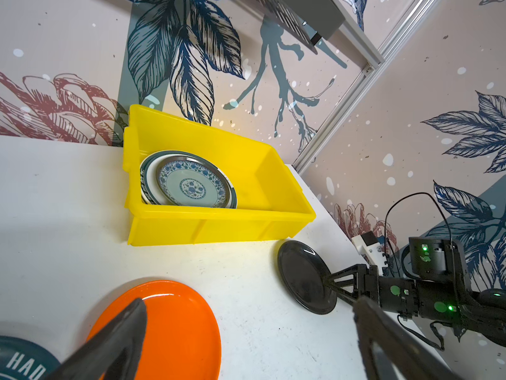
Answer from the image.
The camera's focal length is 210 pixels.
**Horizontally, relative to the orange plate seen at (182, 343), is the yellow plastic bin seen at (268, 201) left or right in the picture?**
right

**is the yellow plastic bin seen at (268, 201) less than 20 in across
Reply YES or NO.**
YES

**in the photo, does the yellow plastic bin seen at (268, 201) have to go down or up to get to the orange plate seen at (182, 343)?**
down

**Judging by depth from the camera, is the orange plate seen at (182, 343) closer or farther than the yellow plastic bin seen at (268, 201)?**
closer

